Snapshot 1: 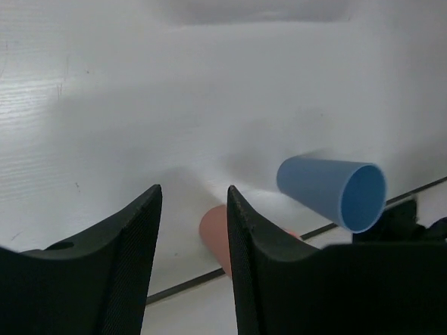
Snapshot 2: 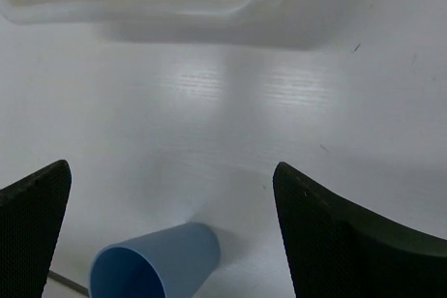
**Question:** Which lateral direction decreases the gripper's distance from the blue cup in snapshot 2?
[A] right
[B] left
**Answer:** [B] left

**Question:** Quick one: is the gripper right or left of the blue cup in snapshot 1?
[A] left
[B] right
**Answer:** [A] left

